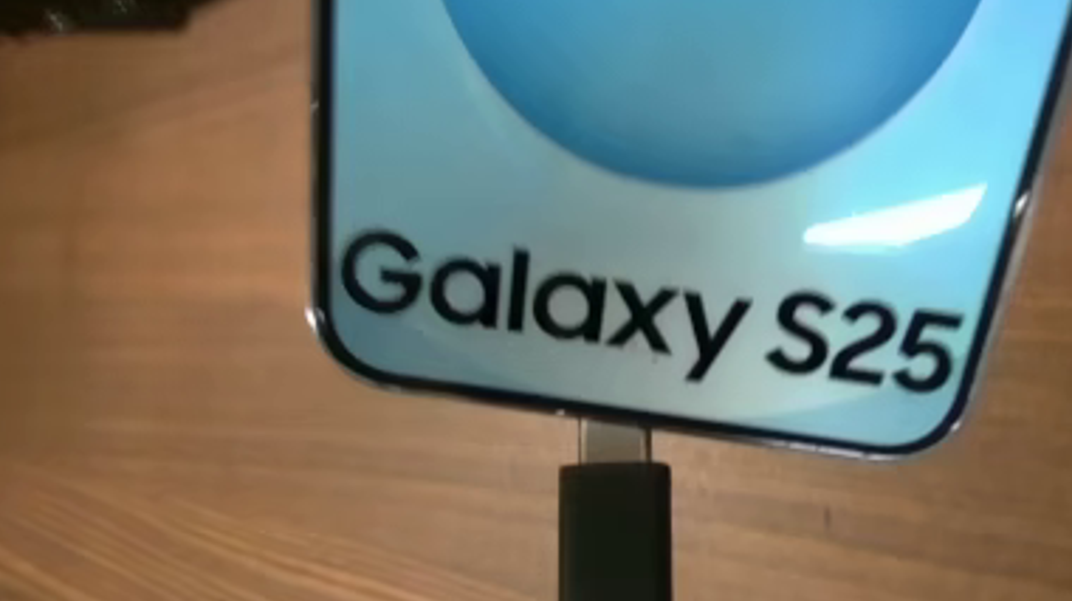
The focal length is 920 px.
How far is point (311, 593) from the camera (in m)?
0.469
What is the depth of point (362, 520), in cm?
45.4
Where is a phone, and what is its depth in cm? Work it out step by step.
Location: (698, 128)
Opposite edges: (317, 179), (1036, 179)
Span in the image = 1036 − 317 = 719 px
Physical span ≈ 7.0 cm
Depth = focal length × physical span / span in the image = 920 × 7.0 / 719 = 9.0 cm
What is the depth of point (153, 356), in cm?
56.0
